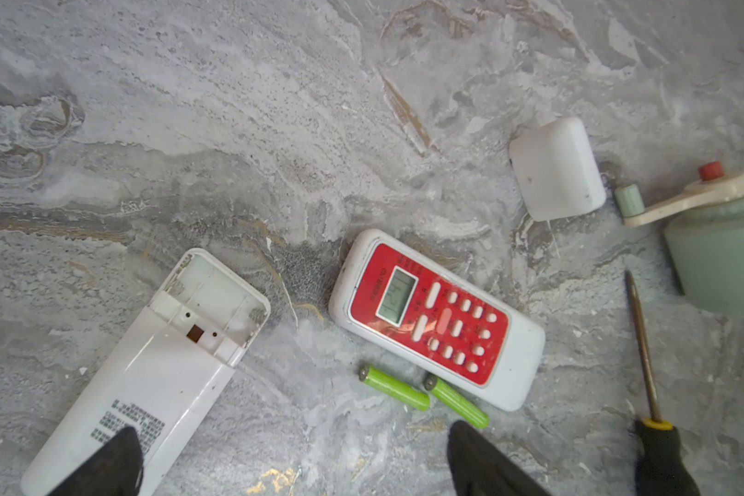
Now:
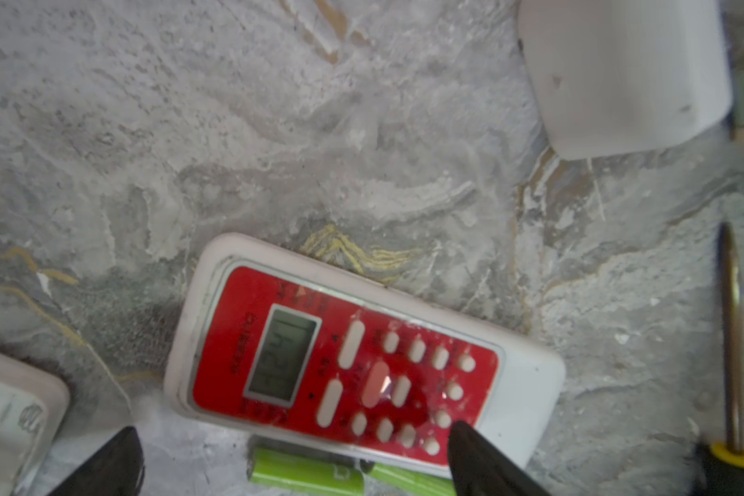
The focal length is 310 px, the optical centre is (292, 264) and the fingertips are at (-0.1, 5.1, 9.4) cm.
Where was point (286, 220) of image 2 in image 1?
[393, 230]
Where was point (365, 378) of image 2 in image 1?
[438, 316]
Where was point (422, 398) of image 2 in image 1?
[468, 335]
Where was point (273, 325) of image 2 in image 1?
[394, 278]
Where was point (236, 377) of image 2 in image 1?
[373, 303]
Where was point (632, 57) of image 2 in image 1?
[561, 172]
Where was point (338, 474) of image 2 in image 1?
[414, 389]
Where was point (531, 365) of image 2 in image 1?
[526, 327]
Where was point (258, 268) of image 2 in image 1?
[390, 246]
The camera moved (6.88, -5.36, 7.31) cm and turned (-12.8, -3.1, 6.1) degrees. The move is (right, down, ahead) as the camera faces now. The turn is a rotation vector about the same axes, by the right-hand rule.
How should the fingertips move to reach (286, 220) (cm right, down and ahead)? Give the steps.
Same point in image 1: (393, 230)
Lens distortion: small
Corrected for the turn = (393, 230) rotated by (12.8, 3.1, -6.1) degrees = (410, 143)
Disparity in x = 410 - 286 = 124 px
Pixels from centre = 410 - 292 = 118 px
Depth = (focal length * move right - pixels from centre * move ahead) / disparity = (310 * 6.88 - 118 * 7.31) / 124 = (2132.8 - 862.58) / 124 = 1270.22 / 124 = 10.2 cm
Right of the camera = (x - centre x) * depth / focal length = (286 - 292) * 10.2 / 310 = -0.2 cm
Down from the camera = (y - centre y) * depth / focal length = (220 - 264) * 10.2 / 310 = -1.4 cm
From the fingertips = (right, down, depth) - fingertips = (-0.2, -1.4, 10.2) - (-0.1, 5.1, 9.4) = (-0.1, -6.5, 0.8) cm
Between the fingers? no
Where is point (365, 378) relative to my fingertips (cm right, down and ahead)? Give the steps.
Same point in image 1: (438, 316)
Lens distortion: small
Corrected for the turn = (438, 316) rotated by (12.8, 3.1, -6.1) degrees = (459, 230)
Disparity in y = 230 - 378 = -148 px
Pixels from centre = 230 - 264 = -34 px
Depth = (focal length * move down - pixels from centre * move ahead) / disparity = (310 * (-5.36) - (-34) * 7.31) / (-148) = (-1661.6 - (-248.54)) / (-148) = -1413.06 / (-148) = 9.5 cm
Right of the camera: about 2.2 cm
Down from the camera: about 3.3 cm
From the fingertips = (right, down, depth) - fingertips = (2.2, 3.3, 9.5) - (-0.1, 5.1, 9.4) = (2.3, -1.8, 0.1) cm
Between the fingers? maybe
